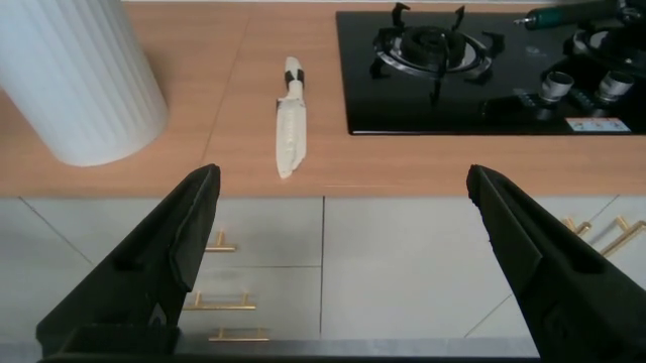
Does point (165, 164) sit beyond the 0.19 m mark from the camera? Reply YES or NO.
YES
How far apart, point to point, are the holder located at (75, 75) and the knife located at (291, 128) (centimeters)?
about 24.9 cm
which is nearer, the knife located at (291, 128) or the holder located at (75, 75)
the holder
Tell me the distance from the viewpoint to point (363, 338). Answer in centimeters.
about 96.8 cm
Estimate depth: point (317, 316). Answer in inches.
about 32.4 in
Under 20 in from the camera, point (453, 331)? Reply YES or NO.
NO
